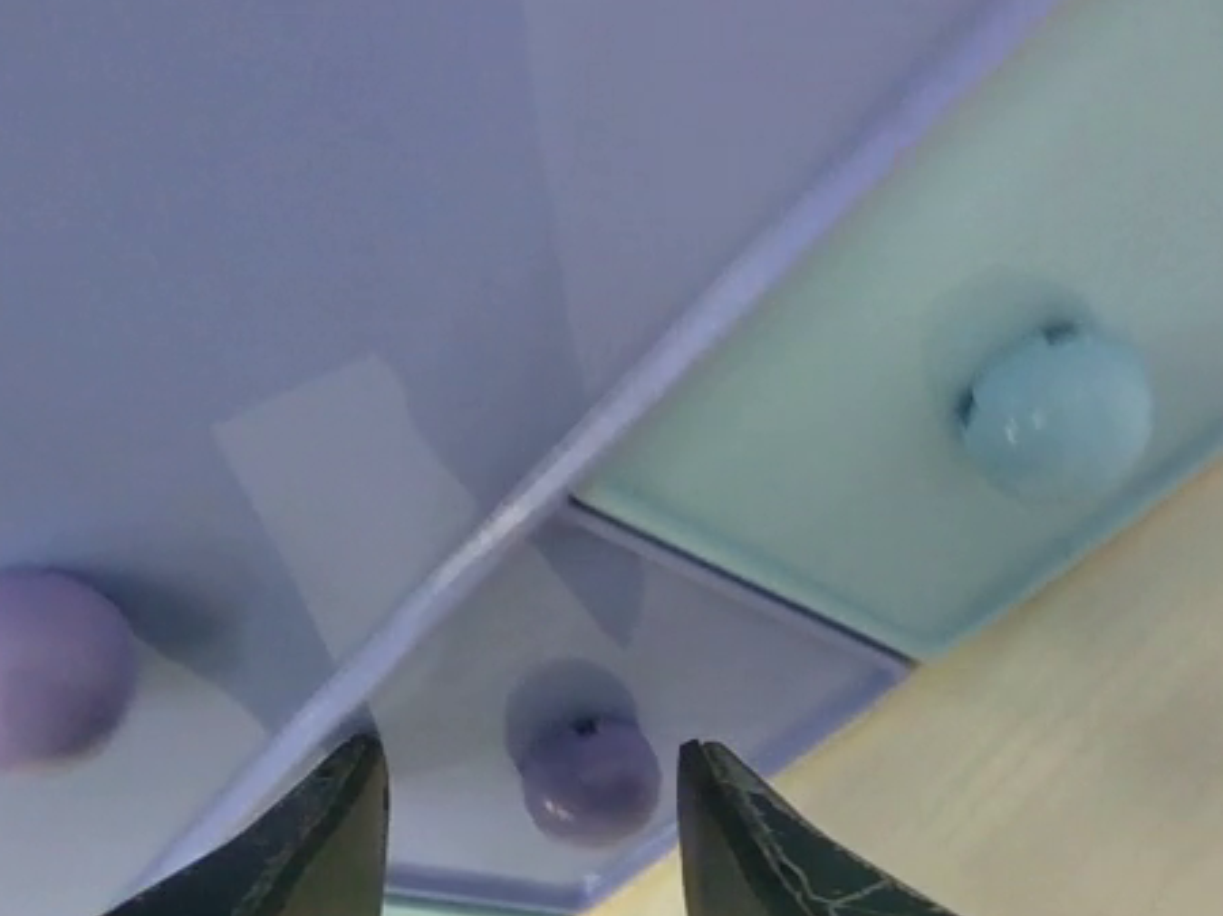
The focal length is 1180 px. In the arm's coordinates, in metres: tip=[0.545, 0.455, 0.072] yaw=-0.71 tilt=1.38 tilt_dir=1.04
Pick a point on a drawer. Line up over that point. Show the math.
Drawer: at (1118, 265)
Spot straight below the gripper: (527, 761)
Offset right in the picture ≈ 0.078 m
Offset up in the picture ≈ 0.035 m
Picture right, in the arm's axes = (cos(yaw), sin(yaw)) = (cos(-0.71), sin(-0.71)) = (0.758, -0.652)
Picture up, in the arm's axes = (-sin(yaw), cos(yaw)) = (0.652, 0.758)
Move = offset right × picture right + offset up × picture up = 0.078 × (0.758, -0.652) + 0.035 × (0.652, 0.758) = (0.082, -0.024) m
New position = tip + move = (0.545, 0.455) + (0.082, -0.024) = (0.627, 0.431) m
Distance to move = √(0.082² + (-0.024)²) = 0.085 m
Already lined up (within 0.02 m)? 0.085 ≥ 0.02, so no
